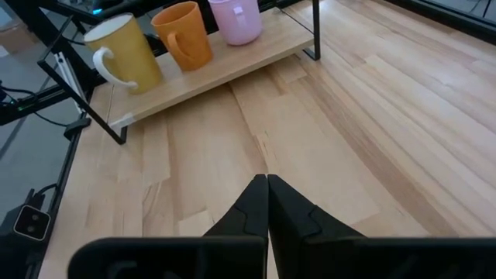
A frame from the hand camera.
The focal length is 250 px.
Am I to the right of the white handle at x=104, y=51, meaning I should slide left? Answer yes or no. Yes.
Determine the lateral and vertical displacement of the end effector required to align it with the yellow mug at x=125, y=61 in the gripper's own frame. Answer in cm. The alignment correction needed for the yellow mug at x=125, y=61 in the gripper's frame is 21.6 cm to the left and 3.4 cm up.
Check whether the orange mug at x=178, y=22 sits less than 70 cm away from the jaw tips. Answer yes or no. Yes.
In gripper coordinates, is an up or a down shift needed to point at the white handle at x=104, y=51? In gripper coordinates, pointing straight at the white handle at x=104, y=51 requires the gripper to move up.
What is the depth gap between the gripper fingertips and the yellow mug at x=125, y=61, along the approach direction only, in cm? Roughly 35.2 cm.
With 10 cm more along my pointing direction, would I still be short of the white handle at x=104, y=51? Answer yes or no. Yes.
